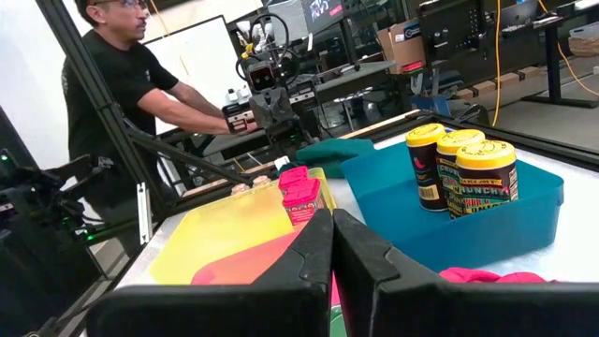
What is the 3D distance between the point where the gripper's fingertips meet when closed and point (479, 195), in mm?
244

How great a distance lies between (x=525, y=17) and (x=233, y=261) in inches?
115.53

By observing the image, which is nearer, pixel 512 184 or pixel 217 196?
pixel 512 184

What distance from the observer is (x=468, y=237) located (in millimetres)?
285

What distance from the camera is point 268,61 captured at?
57.1 cm

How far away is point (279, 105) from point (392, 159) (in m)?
0.22

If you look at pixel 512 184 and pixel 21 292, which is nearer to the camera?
pixel 512 184

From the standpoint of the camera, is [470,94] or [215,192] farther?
[470,94]

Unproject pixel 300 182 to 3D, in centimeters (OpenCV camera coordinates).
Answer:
(-0.3, 1.8, 43.7)

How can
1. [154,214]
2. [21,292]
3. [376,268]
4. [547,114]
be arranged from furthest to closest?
[547,114] → [21,292] → [154,214] → [376,268]

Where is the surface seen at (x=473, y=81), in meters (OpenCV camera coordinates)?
(1.427, -0.738, 2.550)

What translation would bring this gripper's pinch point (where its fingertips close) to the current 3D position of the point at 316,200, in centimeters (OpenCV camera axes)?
(0.7, 2.2, 29.3)

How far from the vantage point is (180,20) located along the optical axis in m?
2.20

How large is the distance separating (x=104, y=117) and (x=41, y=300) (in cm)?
153.3

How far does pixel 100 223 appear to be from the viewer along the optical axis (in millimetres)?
751

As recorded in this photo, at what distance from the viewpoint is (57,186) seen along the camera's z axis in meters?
0.64

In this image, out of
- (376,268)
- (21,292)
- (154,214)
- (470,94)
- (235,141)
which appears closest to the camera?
(376,268)

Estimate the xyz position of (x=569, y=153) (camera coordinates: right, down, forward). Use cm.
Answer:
(36.5, -2.3, 41.5)

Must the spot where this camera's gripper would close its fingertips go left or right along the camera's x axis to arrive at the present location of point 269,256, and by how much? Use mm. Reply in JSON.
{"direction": "left", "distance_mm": 50}

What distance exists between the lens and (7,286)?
1.47 meters

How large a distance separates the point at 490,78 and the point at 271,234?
109.07 inches

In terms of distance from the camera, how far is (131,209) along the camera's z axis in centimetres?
77.6

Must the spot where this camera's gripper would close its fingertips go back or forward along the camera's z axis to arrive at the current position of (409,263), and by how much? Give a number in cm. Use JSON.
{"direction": "back", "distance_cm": 4.3}

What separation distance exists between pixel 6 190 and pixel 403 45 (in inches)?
92.83

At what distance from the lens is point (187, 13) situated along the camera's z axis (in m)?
2.19

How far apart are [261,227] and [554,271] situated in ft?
1.27

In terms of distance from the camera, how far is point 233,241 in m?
0.52
